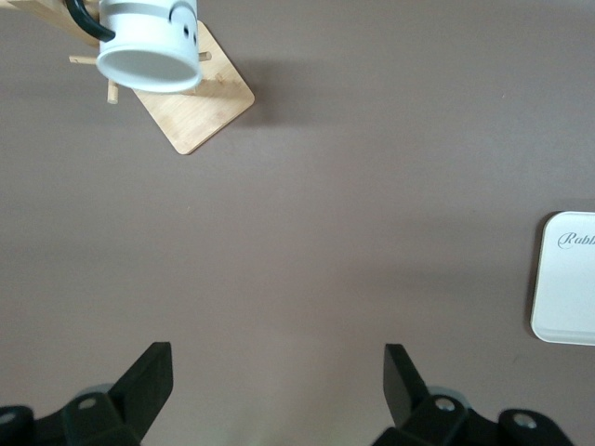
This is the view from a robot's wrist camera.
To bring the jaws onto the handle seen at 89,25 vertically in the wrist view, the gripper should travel 21.3 cm up.
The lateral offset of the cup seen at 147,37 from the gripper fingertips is 11.9 cm left.
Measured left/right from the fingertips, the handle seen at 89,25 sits 16.0 cm left.
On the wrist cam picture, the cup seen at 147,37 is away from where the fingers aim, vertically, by 20.9 cm up.
